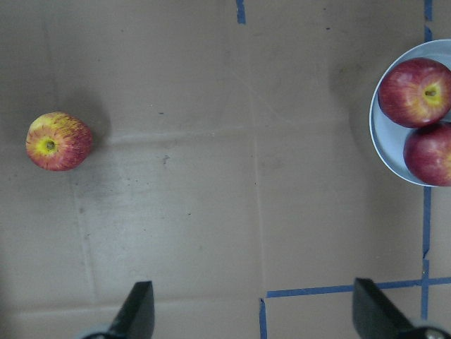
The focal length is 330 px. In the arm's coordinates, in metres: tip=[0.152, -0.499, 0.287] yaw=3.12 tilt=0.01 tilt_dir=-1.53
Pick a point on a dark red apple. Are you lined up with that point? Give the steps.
Dark red apple: pixel (428, 144)
Spot straight below the gripper: (237, 192)
Gap right in the image ≈ 0.221 m
Gap up in the image ≈ 0.061 m
Image right, in the arm's axes = (cos(yaw), sin(yaw)) = (cos(3.12), sin(3.12)) = (-1.000, 0.022)
Image up, in the arm's axes = (-sin(yaw), cos(yaw)) = (-0.022, -1.000)
Move = gap right · image right + gap up · image up = 0.221 · (-1.000, 0.022) + 0.061 · (-0.022, -1.000) = (-0.222, -0.056) m
Target = tip + move = (0.152, -0.499) + (-0.222, -0.056) = (-0.070, -0.555) m
Length of the move = √((-0.222)² + (-0.056)²) = 0.229 m
Lined up (within 0.02 m)? 0.229 ≥ 0.02, so no
